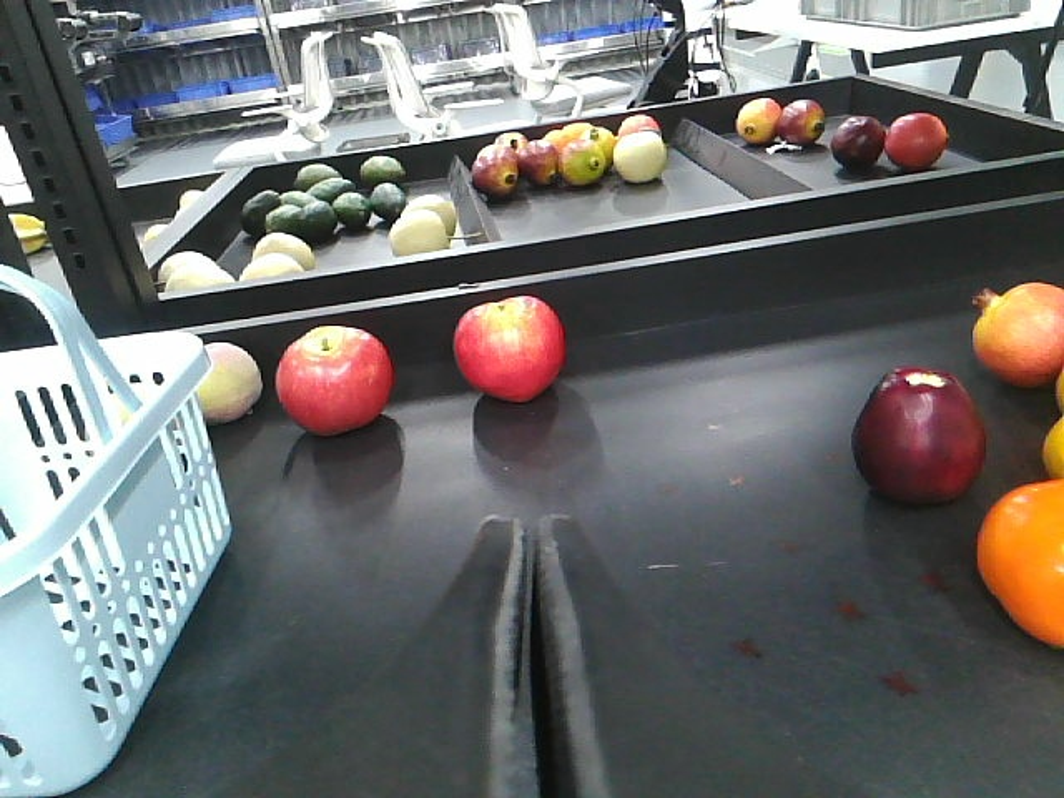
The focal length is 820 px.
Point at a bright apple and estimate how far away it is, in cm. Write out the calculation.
Position in the image: (334, 381)
Edge pixels: (276, 380), (393, 380)
Size in pixels = 393 - 276 = 117 px
Real size ≈ 9.8 cm
Distance = focal length * real size / size in pixels = 820 * 9.8 / 117 = 68.7 cm
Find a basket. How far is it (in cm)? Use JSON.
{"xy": [112, 502], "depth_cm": 43.7}
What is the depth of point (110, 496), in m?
0.43
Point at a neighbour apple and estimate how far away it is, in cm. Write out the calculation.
Position in the image: (918, 137)
Edge pixels: (902, 166), (929, 113)
Size in pixels = sqrt((929 - 902)^2 + (166 - 113)^2) = 59 px
Real size ≈ 8.1 cm
Distance = focal length * real size / size in pixels = 820 * 8.1 / 59 = 112.6 cm
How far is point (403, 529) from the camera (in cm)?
59.5
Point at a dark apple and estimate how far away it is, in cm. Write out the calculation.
Position in the image: (918, 441)
Edge pixels: (918, 368), (918, 502)
Size in pixels = 502 - 368 = 134 px
Real size ≈ 8.5 cm
Distance = focal length * real size / size in pixels = 820 * 8.5 / 134 = 52.0 cm
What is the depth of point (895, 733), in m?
0.39
